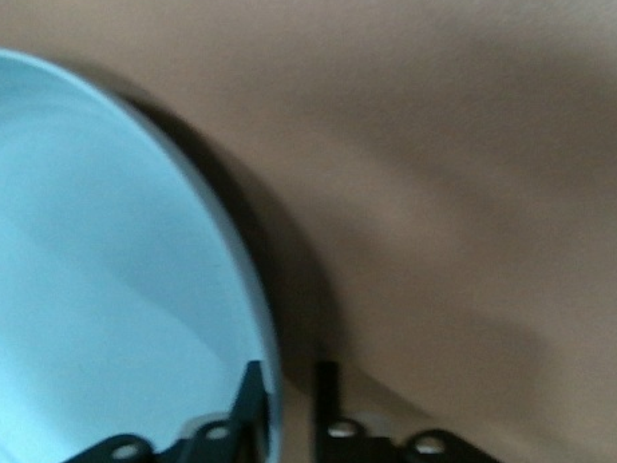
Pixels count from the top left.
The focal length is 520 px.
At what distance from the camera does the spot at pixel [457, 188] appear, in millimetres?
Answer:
roughly 136 millimetres
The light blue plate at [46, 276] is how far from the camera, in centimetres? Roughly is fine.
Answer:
roughly 21 centimetres
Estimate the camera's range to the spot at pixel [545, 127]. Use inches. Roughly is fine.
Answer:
roughly 5 inches
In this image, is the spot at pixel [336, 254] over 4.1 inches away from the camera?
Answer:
yes
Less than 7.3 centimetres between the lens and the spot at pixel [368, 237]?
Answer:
no
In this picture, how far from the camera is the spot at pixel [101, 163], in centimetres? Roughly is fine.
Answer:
roughly 18 centimetres
